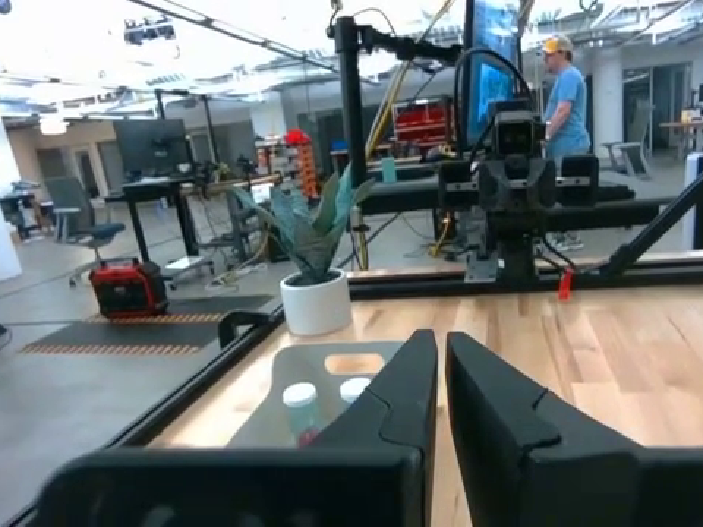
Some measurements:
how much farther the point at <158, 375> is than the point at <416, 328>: 1.87 m
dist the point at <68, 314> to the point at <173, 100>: 2.09 m
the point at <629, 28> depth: 3.30 m
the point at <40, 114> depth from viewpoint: 4.52 m
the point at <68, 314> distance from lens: 3.44 m
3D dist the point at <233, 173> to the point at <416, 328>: 4.08 m
